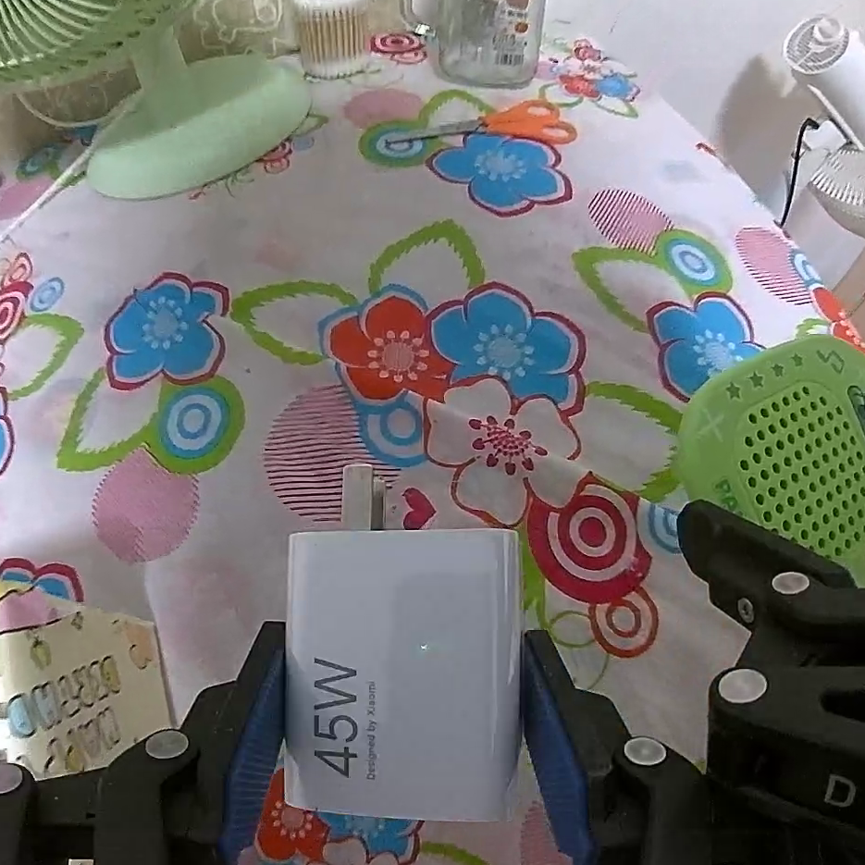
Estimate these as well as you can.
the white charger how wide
0.04 meters
